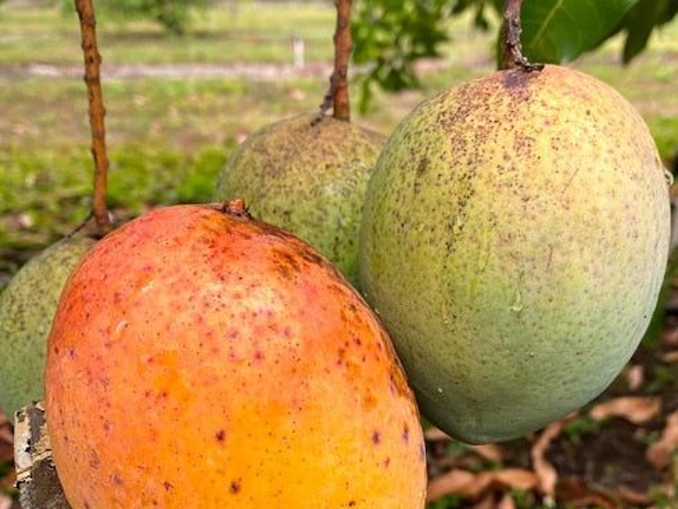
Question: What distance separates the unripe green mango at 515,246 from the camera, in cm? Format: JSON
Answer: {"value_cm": 44.2}

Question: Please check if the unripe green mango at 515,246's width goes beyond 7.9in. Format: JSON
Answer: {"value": false}

